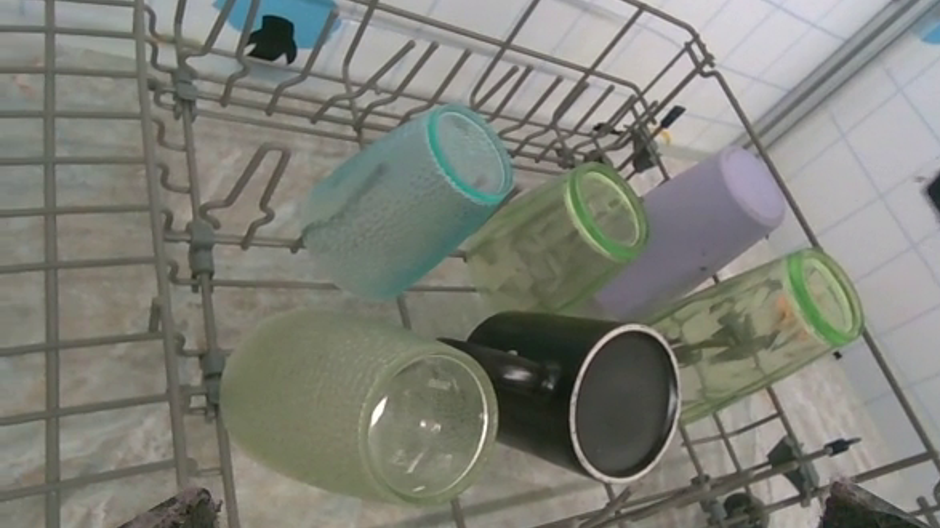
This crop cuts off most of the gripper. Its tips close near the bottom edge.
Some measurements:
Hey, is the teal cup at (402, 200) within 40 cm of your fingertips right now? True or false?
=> True.
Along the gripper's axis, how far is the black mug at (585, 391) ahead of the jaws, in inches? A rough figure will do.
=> 7 in.
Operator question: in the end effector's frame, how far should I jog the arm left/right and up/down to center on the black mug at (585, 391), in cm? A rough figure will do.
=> 3 cm to the right / 10 cm down.
